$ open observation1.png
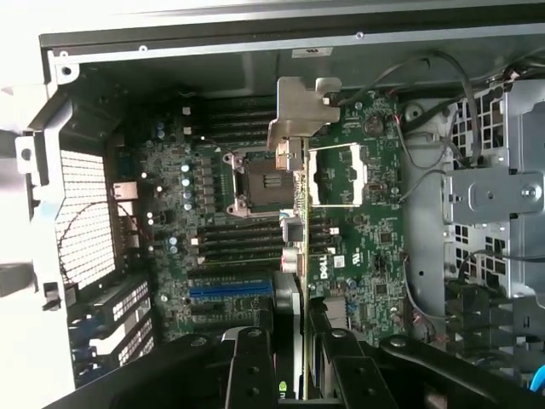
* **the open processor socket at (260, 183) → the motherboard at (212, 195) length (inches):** 2.1
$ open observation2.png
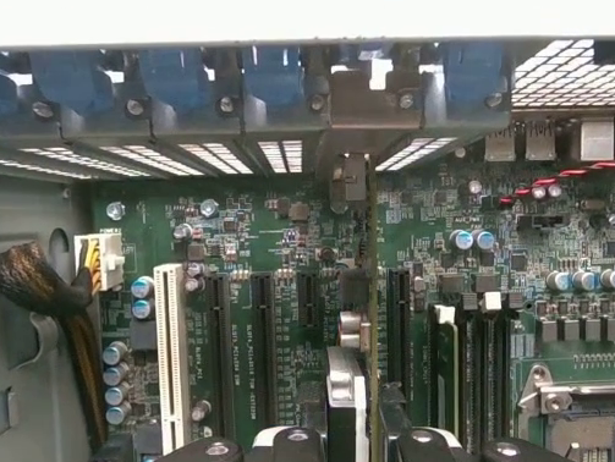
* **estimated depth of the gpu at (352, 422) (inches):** 5.2
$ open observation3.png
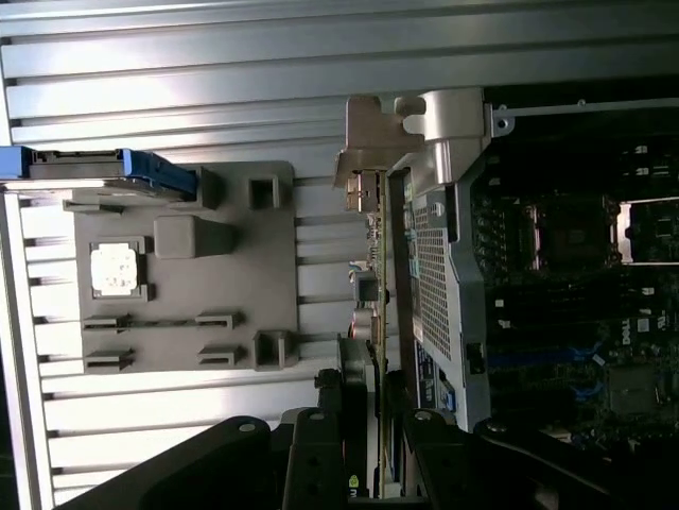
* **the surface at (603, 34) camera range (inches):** 16.2
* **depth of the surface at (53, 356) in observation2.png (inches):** 7.6
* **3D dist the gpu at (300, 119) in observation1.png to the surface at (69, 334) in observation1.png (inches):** 8.4
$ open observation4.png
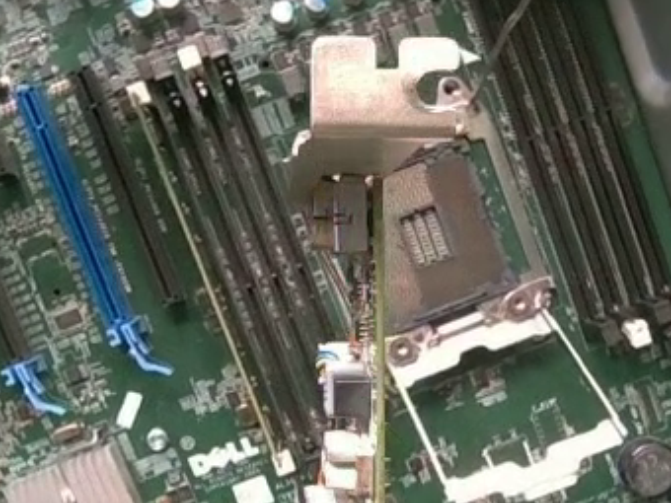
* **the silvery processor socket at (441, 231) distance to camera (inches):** 11.5
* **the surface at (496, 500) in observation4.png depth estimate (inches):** 11.6
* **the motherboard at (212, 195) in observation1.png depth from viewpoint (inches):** 14.3
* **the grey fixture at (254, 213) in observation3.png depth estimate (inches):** 16.4
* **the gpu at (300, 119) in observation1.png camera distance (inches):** 5.1
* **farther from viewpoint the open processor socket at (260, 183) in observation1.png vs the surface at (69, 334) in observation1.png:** open processor socket at (260, 183) in observation1.png
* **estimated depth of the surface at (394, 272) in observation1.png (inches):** 14.9
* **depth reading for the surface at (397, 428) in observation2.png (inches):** 4.8
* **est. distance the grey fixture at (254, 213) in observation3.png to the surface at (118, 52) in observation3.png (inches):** 8.3
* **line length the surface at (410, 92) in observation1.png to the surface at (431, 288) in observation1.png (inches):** 9.0
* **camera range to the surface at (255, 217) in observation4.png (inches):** 11.2
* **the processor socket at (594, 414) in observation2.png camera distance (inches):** 8.6
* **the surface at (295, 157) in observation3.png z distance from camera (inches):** 16.5
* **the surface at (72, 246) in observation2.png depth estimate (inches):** 8.3
